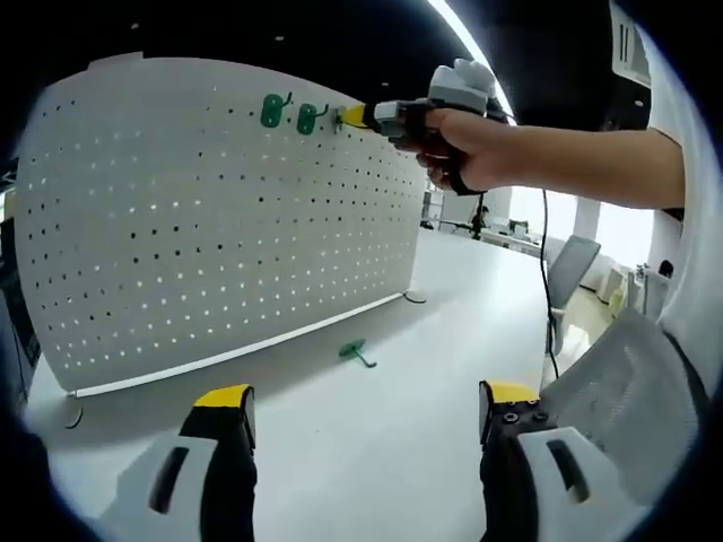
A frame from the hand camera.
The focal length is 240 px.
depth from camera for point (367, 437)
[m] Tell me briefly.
0.201 m, roughly.

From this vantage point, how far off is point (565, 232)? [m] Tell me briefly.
Maybe 3.643 m.

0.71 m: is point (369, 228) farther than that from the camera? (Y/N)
N

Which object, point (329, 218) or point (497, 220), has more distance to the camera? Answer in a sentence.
The farther one is point (497, 220).

